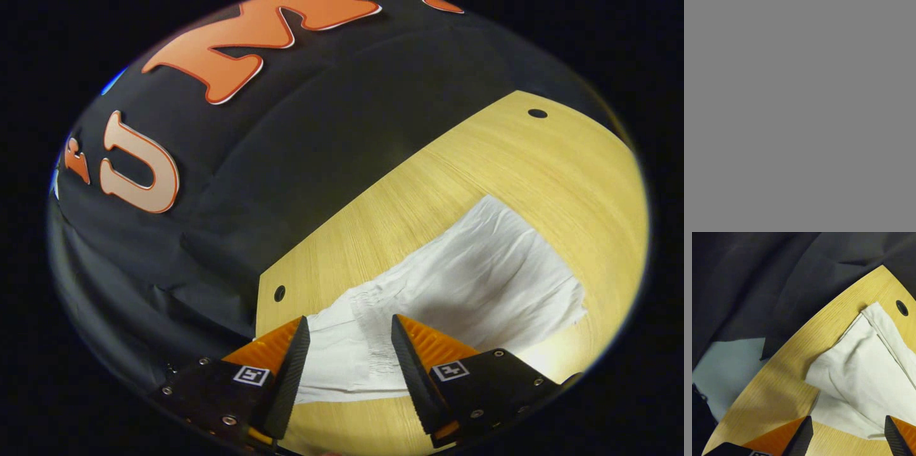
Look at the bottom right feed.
[request] From the white trousers at (874, 382), how far is pixel (894, 351)?
[reply] 12.4 cm
[request] From pixel (828, 307), how far is pixel (828, 454)?
[reply] 31.6 cm
[request] From pixel (783, 301), how far is pixel (838, 325)?
[reply] 39.6 cm
[request] From pixel (874, 265), how far is pixel (872, 393)?
[reply] 52.4 cm
[request] For the white trousers at (874, 382) and pixel (894, 351), which is farther from the camera?
[reply] Pixel (894, 351)
